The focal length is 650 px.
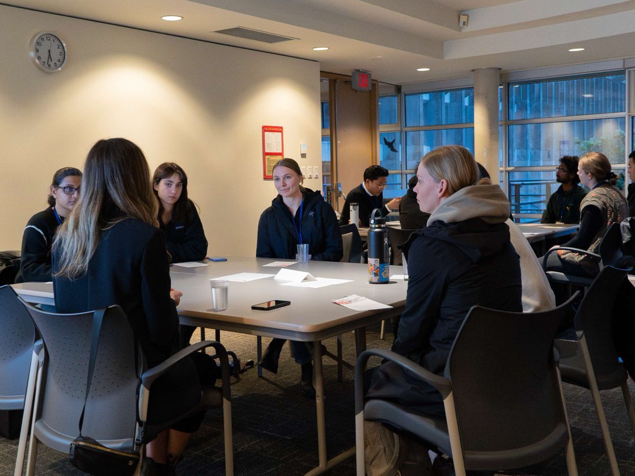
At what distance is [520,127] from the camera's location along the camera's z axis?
31.7 feet

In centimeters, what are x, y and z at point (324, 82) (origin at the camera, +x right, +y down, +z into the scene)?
(9, -222, 923)

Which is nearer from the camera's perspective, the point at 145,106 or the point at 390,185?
the point at 145,106

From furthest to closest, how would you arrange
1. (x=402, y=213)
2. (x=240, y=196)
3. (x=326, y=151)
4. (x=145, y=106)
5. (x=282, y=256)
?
(x=326, y=151) > (x=240, y=196) > (x=145, y=106) > (x=402, y=213) > (x=282, y=256)

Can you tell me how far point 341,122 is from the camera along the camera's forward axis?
9121 mm

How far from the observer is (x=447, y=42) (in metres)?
8.30

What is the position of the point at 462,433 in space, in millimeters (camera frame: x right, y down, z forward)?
(414, 558, 1842)

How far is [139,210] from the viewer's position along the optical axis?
221 centimetres

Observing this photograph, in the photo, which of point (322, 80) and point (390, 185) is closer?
point (322, 80)

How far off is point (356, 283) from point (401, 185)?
7.81m

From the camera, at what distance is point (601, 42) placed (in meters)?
7.47

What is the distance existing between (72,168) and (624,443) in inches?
129

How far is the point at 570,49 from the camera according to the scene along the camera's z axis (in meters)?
7.86

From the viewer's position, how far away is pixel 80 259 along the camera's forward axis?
217 centimetres

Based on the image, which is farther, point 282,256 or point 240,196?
point 240,196

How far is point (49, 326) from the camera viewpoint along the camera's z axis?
2.07m

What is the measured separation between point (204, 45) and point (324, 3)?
1.37 metres

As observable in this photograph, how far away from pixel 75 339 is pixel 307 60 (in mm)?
6544

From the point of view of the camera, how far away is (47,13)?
539 cm

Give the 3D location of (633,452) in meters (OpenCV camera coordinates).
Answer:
(1.42, 0.97, 2.90)

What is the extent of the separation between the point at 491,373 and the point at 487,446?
22cm

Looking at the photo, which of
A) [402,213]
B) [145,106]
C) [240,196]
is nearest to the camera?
[402,213]

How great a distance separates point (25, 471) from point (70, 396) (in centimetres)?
104
